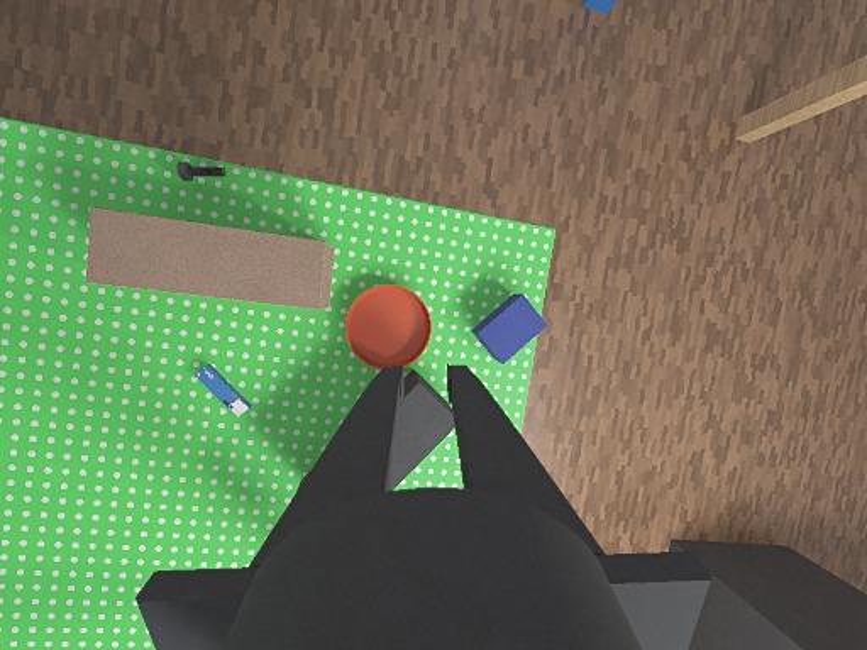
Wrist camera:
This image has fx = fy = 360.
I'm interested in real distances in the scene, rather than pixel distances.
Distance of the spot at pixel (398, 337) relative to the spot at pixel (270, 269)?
16.0 cm
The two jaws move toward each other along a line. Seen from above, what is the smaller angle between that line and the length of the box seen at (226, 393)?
50°
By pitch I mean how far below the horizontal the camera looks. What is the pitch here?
80°
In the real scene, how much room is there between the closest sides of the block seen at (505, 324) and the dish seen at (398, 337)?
5.1 cm
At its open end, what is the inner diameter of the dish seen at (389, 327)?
9.5 cm
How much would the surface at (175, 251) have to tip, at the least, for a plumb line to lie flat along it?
90°
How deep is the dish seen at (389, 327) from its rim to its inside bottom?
1.4 cm
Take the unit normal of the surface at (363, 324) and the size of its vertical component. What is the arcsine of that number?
90°
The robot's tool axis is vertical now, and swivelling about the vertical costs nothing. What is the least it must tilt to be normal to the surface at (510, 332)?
0°
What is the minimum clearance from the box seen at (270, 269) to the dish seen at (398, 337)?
2.3 cm
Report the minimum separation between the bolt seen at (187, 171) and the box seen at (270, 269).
4.8 cm
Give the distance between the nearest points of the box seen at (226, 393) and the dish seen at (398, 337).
13.2 cm
